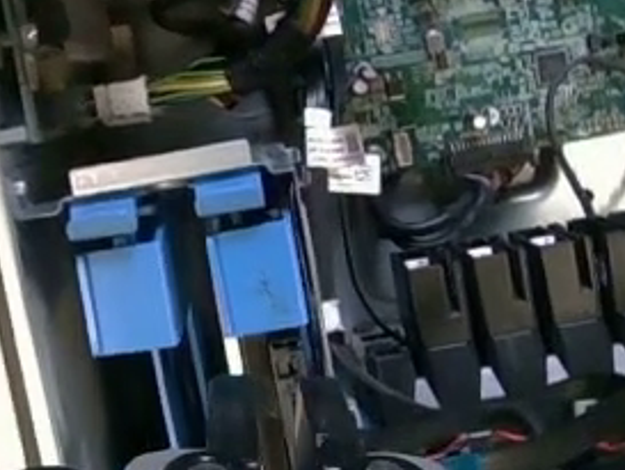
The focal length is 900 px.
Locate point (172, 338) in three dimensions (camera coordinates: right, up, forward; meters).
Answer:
(-0.035, -0.025, 0.223)

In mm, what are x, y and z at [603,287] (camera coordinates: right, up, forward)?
(90, -16, 297)

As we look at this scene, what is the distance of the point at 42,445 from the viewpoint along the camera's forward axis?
0.211 meters

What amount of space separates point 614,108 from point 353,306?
0.127 m

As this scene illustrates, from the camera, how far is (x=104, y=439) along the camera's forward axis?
275mm

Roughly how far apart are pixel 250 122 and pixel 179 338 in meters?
0.098

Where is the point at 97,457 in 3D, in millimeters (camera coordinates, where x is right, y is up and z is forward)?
(-64, -66, 268)

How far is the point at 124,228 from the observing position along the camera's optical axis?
8.37 inches

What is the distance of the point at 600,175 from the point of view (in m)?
0.376

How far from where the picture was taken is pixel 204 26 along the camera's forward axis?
0.323 m

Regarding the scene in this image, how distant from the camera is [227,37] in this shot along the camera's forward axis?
0.336 m

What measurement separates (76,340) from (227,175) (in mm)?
75

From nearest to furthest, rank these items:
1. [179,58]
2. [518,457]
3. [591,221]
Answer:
1. [518,457]
2. [591,221]
3. [179,58]

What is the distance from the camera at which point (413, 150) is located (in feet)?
1.177

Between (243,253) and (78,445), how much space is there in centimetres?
7.9

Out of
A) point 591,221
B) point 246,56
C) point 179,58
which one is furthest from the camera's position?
point 179,58

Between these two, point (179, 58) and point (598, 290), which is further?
point (179, 58)

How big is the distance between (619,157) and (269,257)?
0.207 metres

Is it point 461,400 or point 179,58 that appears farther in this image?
point 179,58

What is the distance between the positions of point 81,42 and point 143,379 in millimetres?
104

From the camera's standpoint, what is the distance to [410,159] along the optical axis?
13.99 inches

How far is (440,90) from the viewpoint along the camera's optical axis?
0.355 metres

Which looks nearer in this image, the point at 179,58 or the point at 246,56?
the point at 246,56
